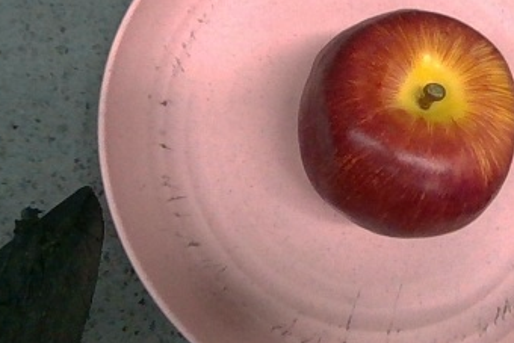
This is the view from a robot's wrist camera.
**Does a rightward nudge carry the apple away from the centre or toward the centre of the image?**
away from the centre

**After a pan to centre the apple that goes twice as far as needed, on which side of centre does the apple end up, right or left?**
left

